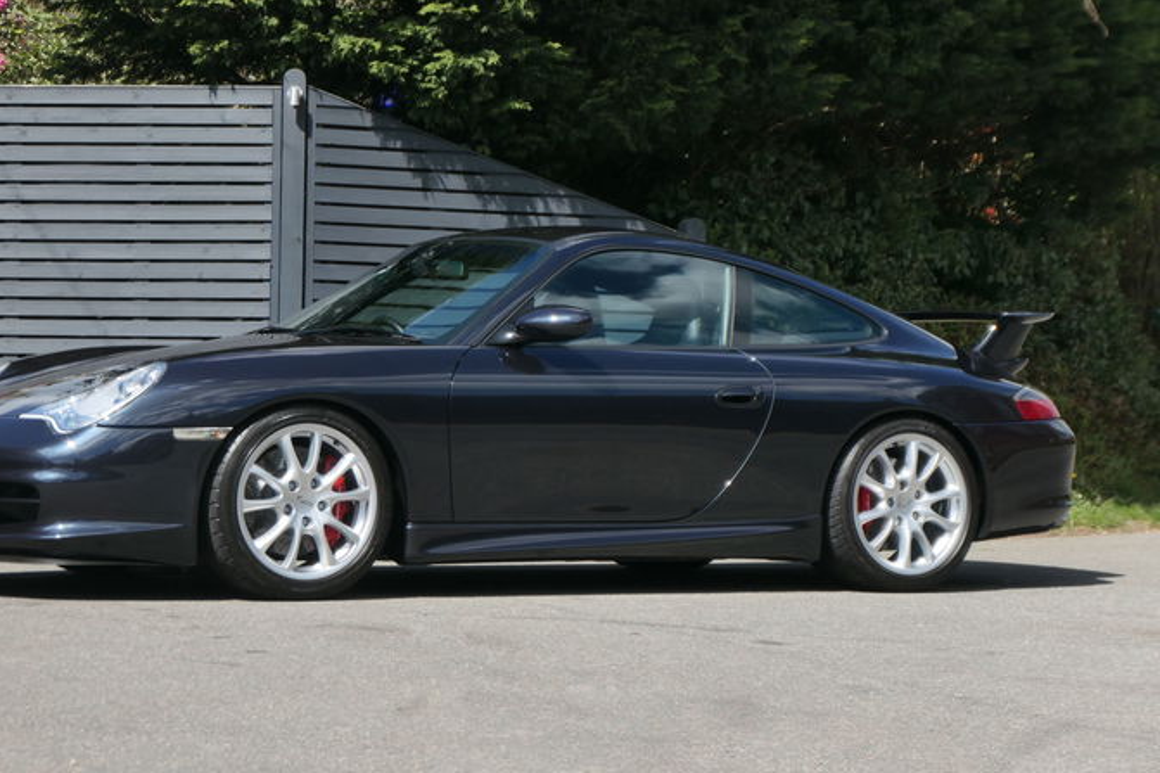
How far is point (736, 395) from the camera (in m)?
11.65
